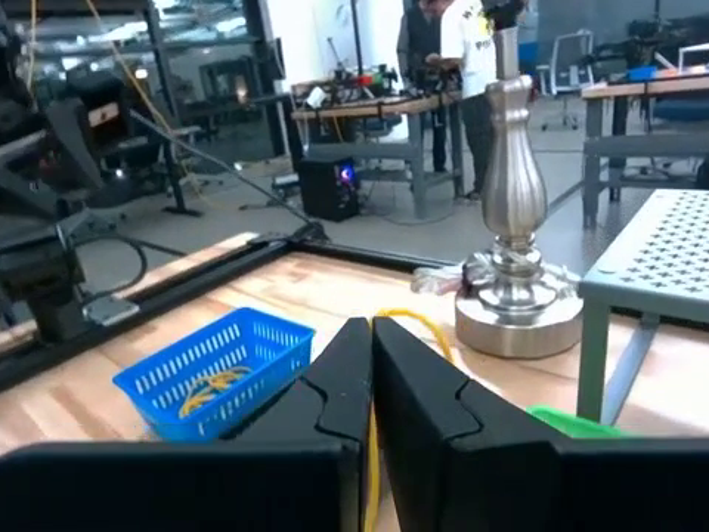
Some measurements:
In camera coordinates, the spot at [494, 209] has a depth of 18.3 inches.
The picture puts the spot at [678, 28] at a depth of 101.6 inches.
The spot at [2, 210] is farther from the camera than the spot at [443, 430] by 10.4 inches.
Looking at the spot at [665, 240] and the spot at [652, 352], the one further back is the spot at [652, 352].
